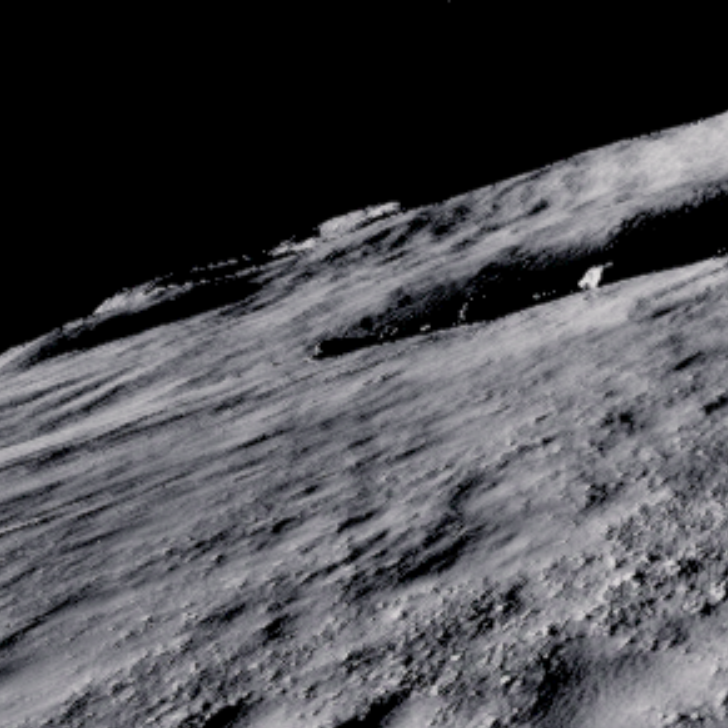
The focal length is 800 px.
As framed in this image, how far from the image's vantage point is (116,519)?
38.7 feet

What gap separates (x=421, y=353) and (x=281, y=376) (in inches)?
272

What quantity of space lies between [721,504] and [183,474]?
9.86 meters

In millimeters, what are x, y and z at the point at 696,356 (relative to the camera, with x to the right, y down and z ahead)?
(4727, -86, 10792)

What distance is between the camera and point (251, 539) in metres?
8.90

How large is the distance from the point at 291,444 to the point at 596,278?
1329 cm

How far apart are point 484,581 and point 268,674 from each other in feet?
5.42

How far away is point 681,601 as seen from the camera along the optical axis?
460cm

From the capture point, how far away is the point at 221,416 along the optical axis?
20.6 m

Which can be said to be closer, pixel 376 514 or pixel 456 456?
pixel 376 514

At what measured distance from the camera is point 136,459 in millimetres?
17515

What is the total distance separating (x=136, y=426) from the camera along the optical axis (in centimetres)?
2376

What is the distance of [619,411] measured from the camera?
9.32 m

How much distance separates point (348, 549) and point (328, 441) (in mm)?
5645

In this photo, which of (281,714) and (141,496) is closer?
(281,714)

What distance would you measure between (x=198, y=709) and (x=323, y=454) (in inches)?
281

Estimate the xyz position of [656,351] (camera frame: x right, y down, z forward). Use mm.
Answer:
(4580, -171, 11963)

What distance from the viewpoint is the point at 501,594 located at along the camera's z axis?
559 centimetres

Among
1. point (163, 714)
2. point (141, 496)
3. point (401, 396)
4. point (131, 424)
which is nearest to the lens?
point (163, 714)

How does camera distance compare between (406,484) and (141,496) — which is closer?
(406,484)

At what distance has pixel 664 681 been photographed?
3867 millimetres

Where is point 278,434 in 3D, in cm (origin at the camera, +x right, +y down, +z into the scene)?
(-149, 134, 1519)

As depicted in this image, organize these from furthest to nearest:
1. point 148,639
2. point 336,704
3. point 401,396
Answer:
point 401,396
point 148,639
point 336,704
